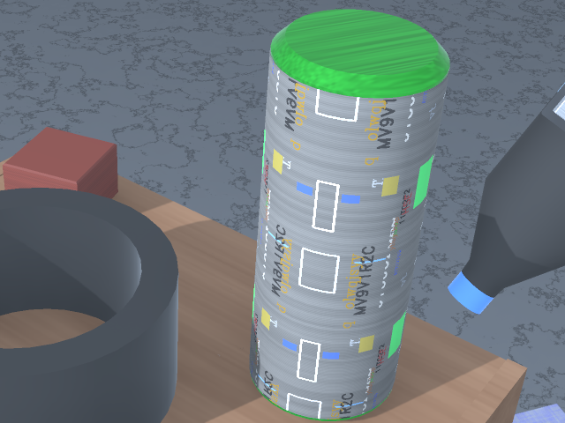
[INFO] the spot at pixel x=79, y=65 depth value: 3.064 m
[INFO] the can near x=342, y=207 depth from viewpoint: 0.302 m
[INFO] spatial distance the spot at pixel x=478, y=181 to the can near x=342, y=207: 2.421 m
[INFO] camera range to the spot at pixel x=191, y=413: 0.355 m
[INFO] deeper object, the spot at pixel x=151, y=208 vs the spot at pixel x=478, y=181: the spot at pixel x=478, y=181
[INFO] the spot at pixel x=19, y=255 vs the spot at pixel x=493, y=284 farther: the spot at pixel x=493, y=284
